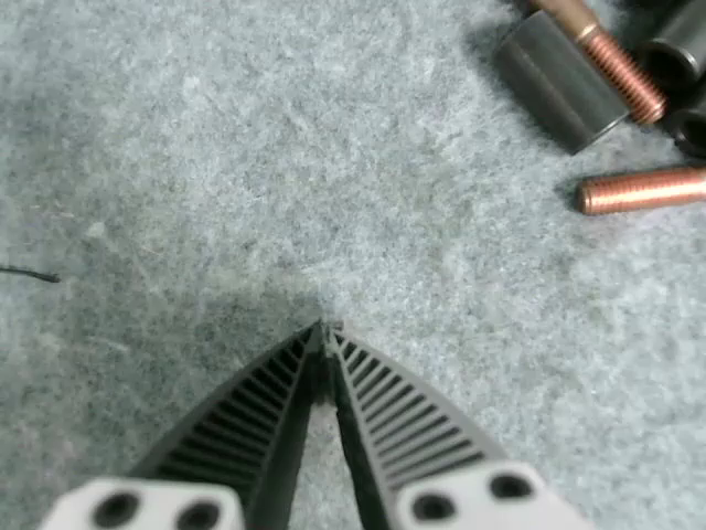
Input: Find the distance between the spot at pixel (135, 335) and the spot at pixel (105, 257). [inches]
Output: 0.9 inches
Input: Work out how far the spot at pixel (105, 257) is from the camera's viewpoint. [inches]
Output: 5.5 inches
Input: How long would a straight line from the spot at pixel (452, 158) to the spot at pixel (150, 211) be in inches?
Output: 3.3 inches
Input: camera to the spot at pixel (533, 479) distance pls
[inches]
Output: 3.0 inches
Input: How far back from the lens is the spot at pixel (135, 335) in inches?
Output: 5.4 inches
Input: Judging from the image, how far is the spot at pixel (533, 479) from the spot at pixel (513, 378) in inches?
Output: 2.1 inches
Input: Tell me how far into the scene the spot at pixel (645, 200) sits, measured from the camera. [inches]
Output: 4.8 inches
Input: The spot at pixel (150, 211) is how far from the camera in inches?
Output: 5.5 inches
